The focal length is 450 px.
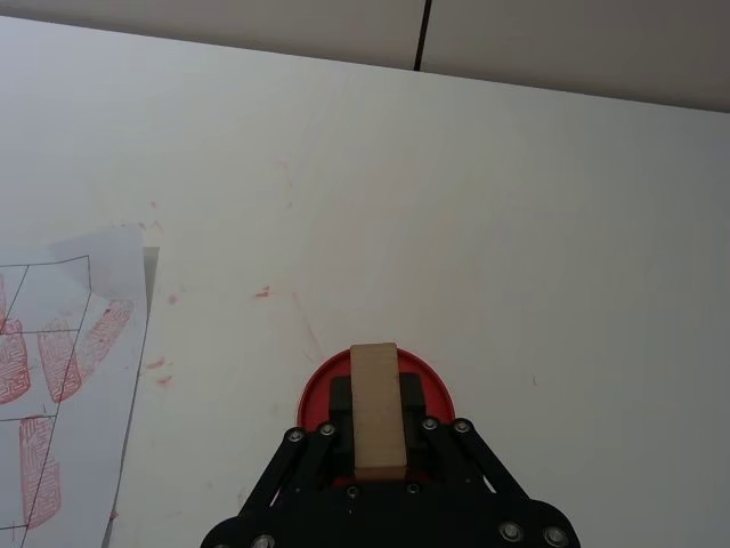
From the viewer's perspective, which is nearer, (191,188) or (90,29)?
(191,188)

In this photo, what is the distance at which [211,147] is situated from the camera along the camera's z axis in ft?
0.90

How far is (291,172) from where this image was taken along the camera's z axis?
0.886ft

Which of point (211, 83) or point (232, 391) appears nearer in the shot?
point (232, 391)

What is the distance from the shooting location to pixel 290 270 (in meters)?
0.23

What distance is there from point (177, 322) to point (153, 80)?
0.19 metres

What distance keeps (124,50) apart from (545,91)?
30.6 centimetres

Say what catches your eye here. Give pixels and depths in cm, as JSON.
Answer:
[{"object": "stamp", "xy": [374, 428], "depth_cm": 15.1}]

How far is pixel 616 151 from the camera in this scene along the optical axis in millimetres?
302

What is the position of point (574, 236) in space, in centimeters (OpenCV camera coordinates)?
(12.3, -2.2, 26.1)

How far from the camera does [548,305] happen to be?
23.4 cm

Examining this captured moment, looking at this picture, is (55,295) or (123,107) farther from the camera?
(123,107)

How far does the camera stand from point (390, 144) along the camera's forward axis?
11.38 inches

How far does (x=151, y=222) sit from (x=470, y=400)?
7.44 inches

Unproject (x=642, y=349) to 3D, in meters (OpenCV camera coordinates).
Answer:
(0.139, 0.038, 0.223)

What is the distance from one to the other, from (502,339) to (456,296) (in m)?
0.03

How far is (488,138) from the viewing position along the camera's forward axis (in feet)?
0.98

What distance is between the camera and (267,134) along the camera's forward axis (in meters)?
0.29
